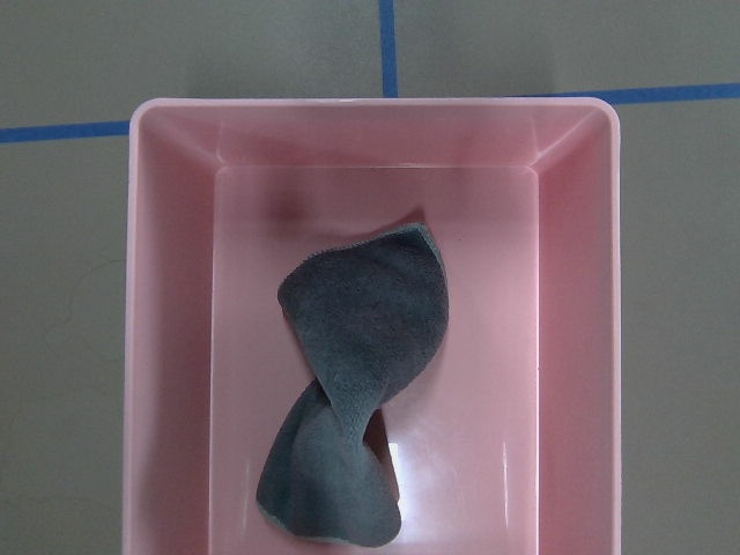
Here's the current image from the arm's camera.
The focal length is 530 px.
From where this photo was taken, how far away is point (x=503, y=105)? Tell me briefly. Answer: Estimated at 26.8 cm.
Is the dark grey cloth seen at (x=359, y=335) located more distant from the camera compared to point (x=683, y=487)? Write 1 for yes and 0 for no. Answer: 0
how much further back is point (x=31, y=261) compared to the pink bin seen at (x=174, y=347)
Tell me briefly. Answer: 6.3 cm behind.
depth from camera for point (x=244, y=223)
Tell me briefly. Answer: About 36.9 cm.
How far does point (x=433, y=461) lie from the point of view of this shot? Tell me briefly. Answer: 36.3 cm or so.
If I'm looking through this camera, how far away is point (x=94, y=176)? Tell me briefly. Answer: Roughly 37.7 cm from the viewpoint.
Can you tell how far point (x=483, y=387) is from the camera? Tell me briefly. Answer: Somewhere near 36.3 cm.
